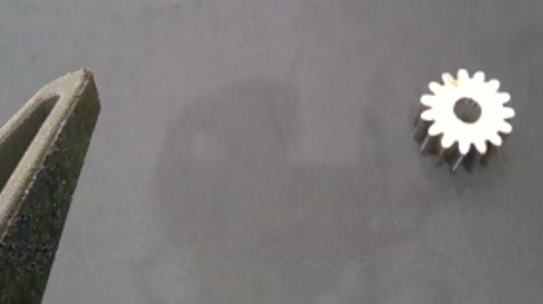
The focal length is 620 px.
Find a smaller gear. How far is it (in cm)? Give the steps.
Location: (467, 113)
Edge pixels: (440, 158), (485, 81)
Size in the image = √((485 - 440)² + (158 - 81)²) = 89 px
True size ≈ 4.9 cm
Depth = focal length × true size / size in the image = 620 × 4.9 / 89 = 34.1 cm
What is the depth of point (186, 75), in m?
0.383
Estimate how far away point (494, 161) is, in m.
0.355
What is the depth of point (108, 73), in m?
0.385
